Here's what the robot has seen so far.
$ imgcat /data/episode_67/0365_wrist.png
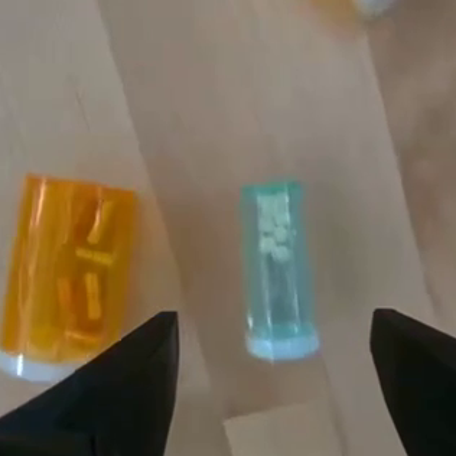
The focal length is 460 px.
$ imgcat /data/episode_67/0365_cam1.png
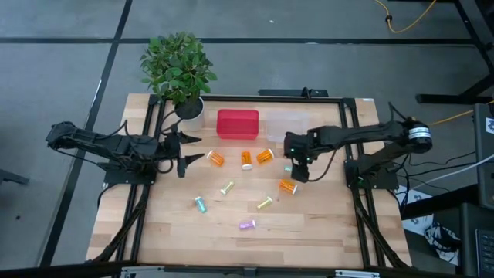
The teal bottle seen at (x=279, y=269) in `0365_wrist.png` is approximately 27 millimetres in width.
